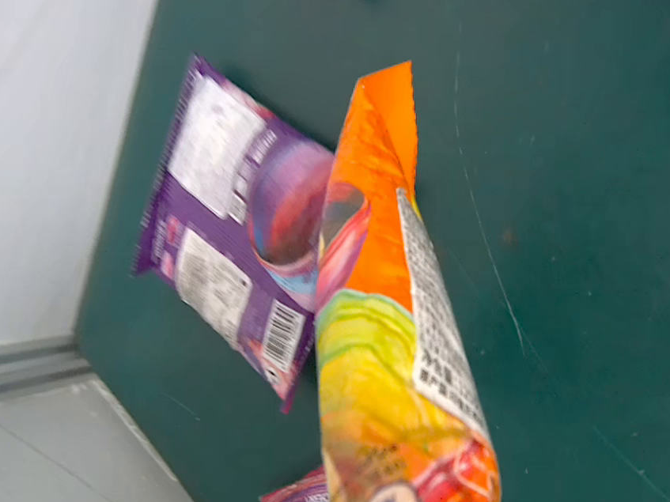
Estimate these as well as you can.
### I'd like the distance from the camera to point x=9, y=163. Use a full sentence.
From the viewpoint of this photo, point x=9, y=163 is 40.1 centimeters away.

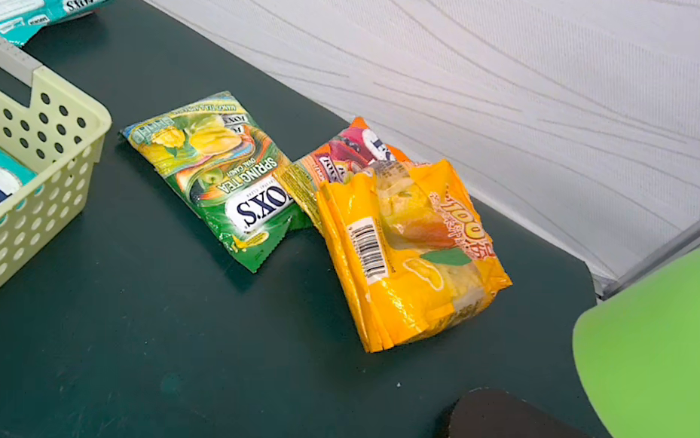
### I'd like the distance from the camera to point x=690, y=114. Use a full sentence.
From the viewpoint of this photo, point x=690, y=114 is 56.3 centimeters away.

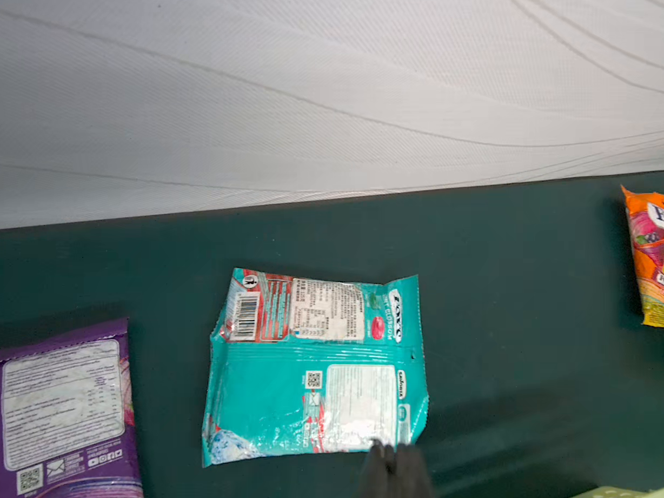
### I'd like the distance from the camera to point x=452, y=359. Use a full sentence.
From the viewpoint of this photo, point x=452, y=359 is 31.6 centimeters away.

